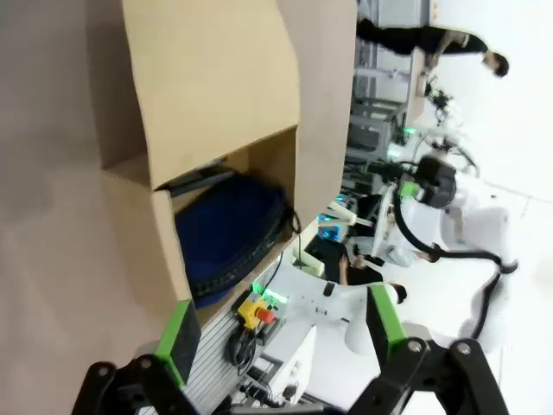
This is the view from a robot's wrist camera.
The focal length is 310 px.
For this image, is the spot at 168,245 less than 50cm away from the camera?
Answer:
yes
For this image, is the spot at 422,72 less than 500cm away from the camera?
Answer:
yes
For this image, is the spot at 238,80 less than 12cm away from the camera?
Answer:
no
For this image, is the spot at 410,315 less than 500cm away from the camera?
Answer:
yes
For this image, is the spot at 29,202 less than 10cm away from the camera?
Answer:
no
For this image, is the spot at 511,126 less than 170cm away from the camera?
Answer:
no
